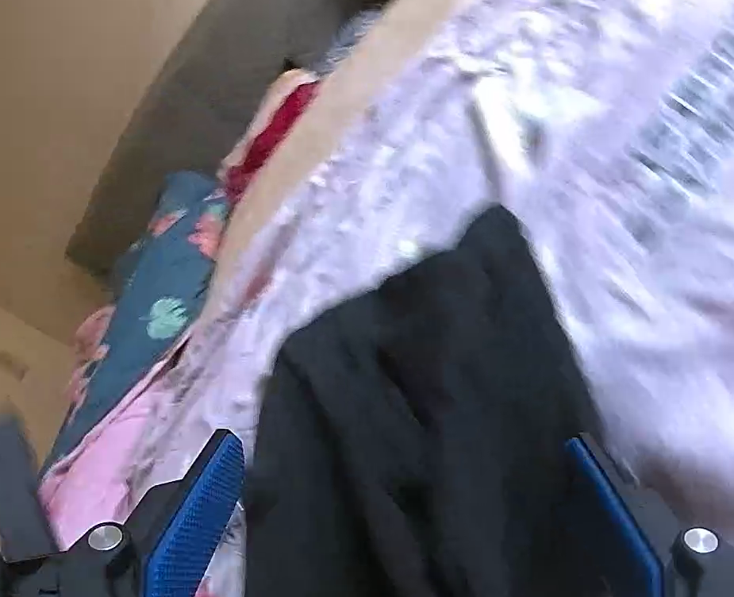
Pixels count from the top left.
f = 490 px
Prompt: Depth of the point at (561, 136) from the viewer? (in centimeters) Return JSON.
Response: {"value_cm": 28.9}

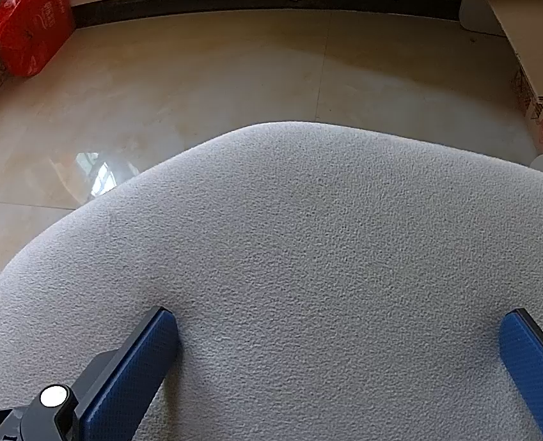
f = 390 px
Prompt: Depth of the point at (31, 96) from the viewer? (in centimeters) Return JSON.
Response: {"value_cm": 104.1}

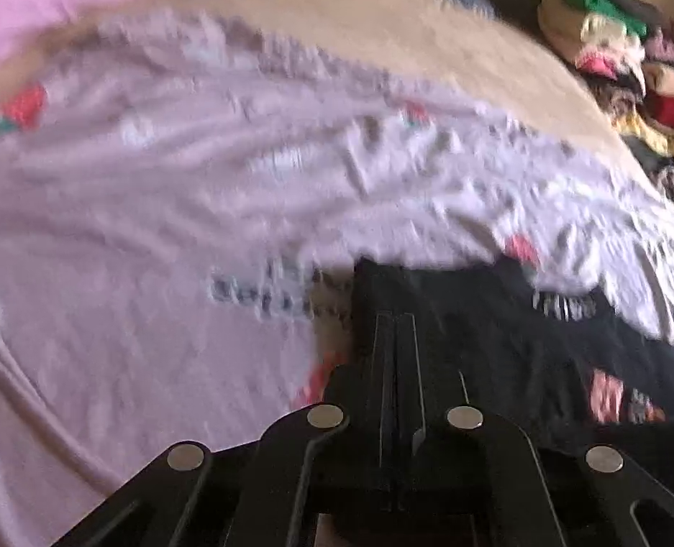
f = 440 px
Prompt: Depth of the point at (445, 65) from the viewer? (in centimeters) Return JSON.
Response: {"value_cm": 85.9}

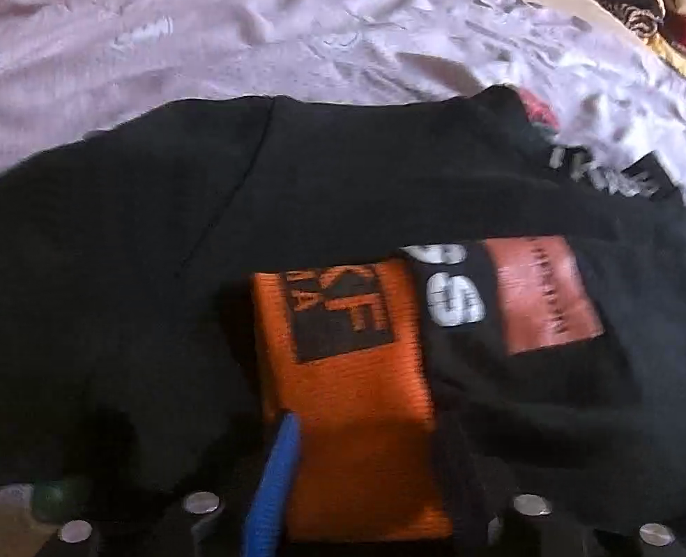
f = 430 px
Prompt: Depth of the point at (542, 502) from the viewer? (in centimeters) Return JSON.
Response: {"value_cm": 7.0}

